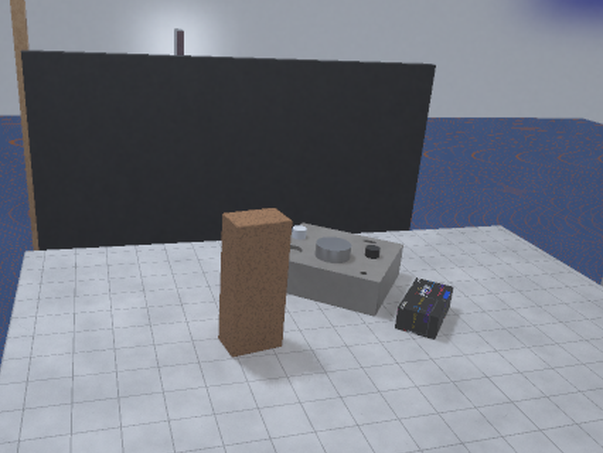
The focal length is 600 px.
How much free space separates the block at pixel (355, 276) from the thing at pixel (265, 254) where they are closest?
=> About 3.1 inches
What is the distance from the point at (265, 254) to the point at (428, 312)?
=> About 7.4 inches
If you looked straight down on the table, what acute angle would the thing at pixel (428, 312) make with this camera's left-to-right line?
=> About 66 degrees
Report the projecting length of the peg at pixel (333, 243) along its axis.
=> About 0.6 inches
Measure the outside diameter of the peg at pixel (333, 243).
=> About 1.6 inches
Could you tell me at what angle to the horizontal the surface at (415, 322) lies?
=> About 90 degrees
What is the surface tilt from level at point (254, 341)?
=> About 90 degrees
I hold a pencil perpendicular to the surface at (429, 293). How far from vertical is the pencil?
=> About 0 degrees
